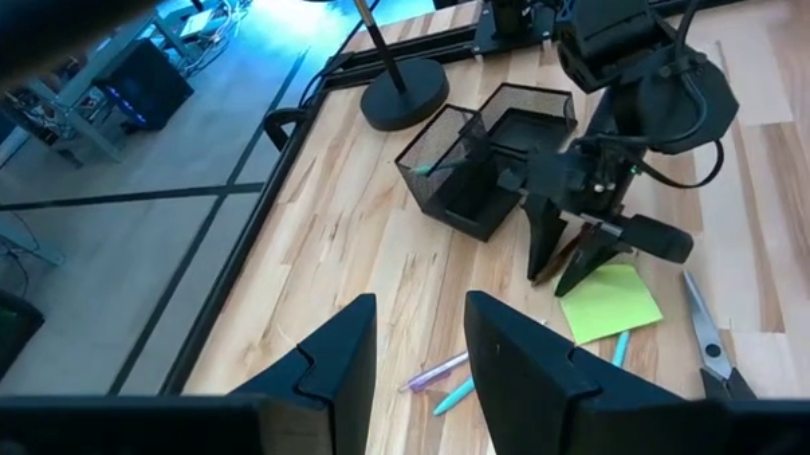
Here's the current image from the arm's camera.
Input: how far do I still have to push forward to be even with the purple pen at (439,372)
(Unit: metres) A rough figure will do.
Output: 0.27 metres
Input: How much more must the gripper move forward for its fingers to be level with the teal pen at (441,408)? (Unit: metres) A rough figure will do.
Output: 0.24 metres
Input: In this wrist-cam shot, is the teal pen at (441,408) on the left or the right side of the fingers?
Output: right
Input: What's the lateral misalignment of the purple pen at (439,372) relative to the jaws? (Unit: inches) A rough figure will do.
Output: right 2 inches
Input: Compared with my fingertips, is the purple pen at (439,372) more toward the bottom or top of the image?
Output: bottom
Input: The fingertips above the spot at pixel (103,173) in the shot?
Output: no
